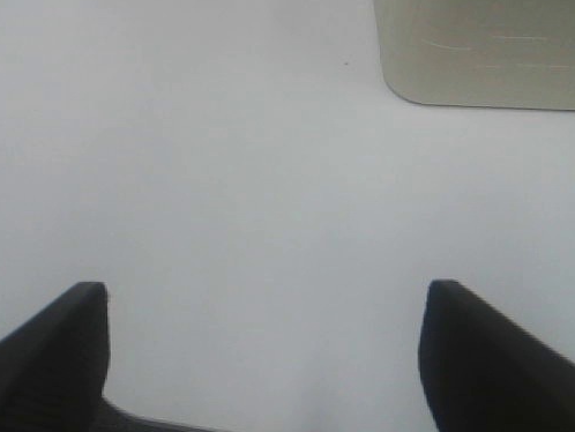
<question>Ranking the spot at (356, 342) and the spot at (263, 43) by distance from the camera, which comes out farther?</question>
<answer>The spot at (263, 43) is farther.</answer>
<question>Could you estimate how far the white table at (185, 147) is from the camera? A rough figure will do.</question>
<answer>Estimated at 39cm.</answer>
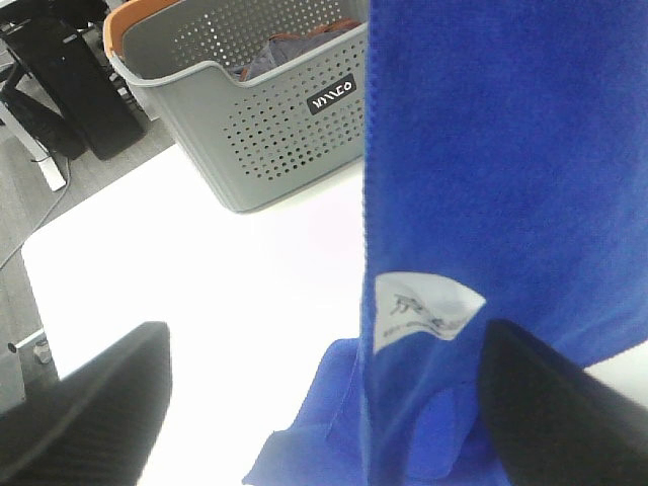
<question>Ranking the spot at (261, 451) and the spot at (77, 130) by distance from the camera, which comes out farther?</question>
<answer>The spot at (77, 130) is farther.</answer>
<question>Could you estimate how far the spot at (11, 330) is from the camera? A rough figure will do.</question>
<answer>Estimated at 159cm.</answer>
